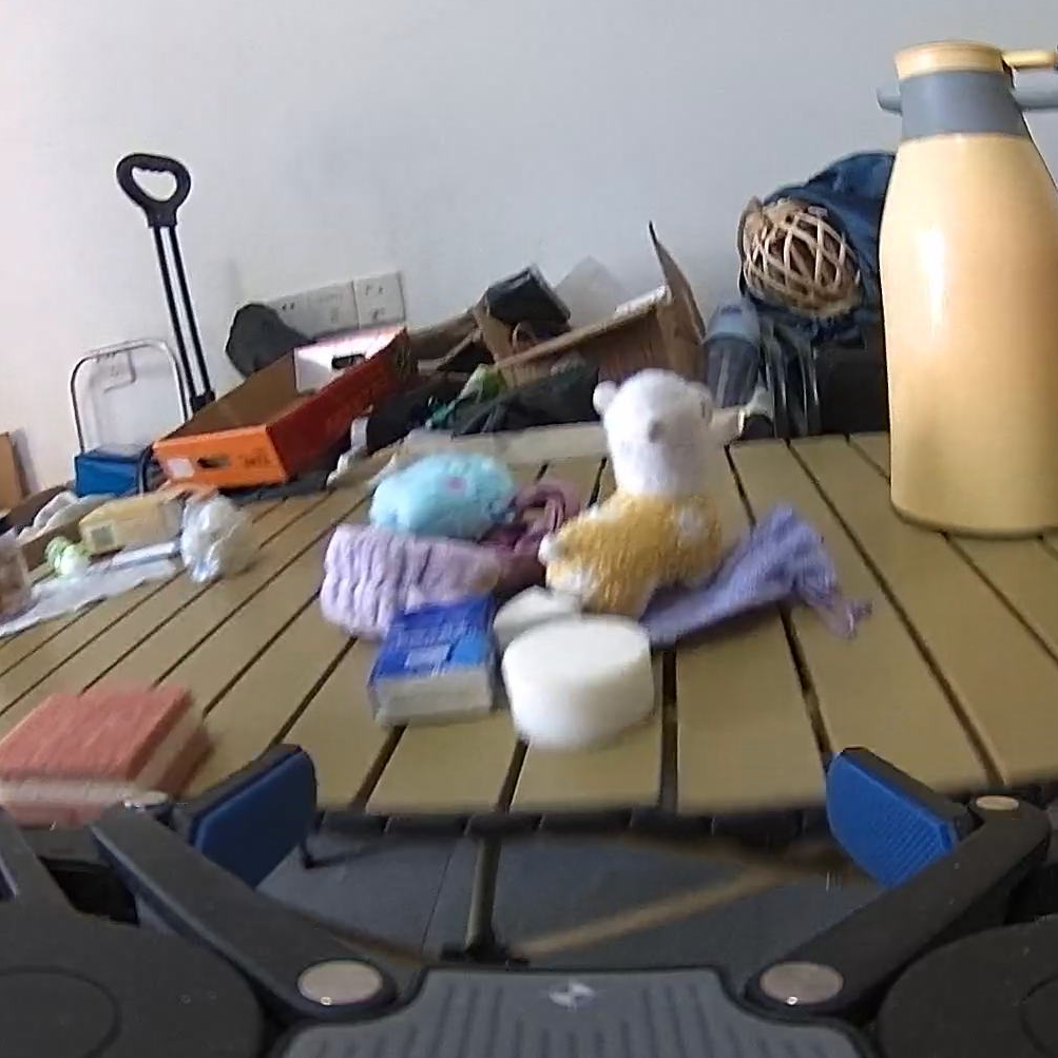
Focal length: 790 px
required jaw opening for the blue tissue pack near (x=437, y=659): 0.057 m
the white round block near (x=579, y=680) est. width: 0.061 m
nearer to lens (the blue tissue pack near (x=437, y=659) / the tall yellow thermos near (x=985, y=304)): the blue tissue pack
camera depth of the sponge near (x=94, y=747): 0.290 m
